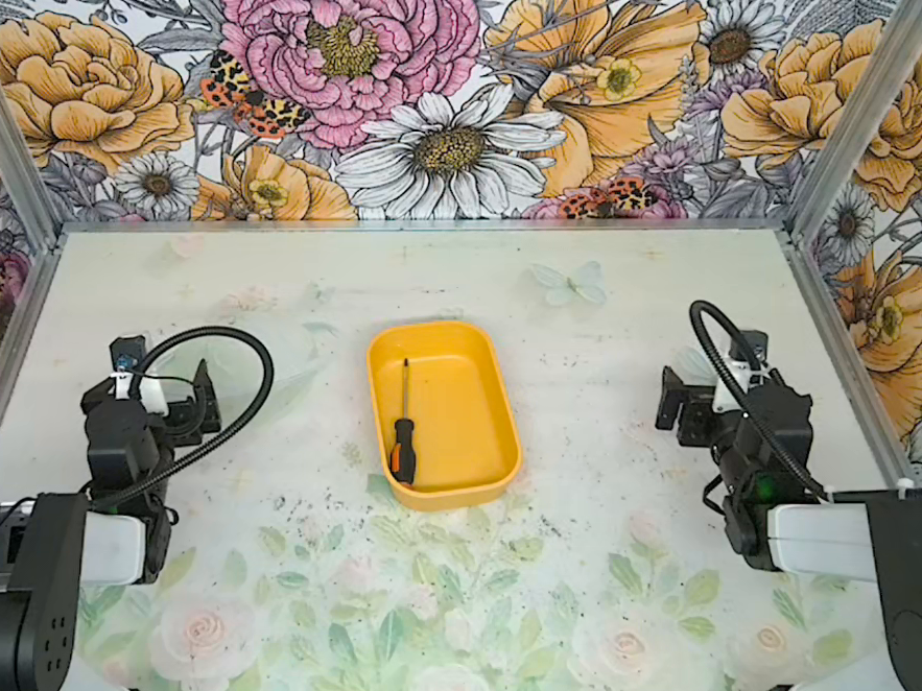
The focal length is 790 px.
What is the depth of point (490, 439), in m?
0.998
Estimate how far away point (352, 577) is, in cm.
88.8
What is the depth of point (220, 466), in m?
0.977
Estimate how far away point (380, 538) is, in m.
0.917
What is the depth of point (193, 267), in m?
1.180
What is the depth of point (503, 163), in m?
1.192
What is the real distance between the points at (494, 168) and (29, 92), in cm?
66.8
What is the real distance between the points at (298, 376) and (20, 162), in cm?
51.6
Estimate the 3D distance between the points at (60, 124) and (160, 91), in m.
0.164
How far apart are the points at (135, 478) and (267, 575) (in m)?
0.238
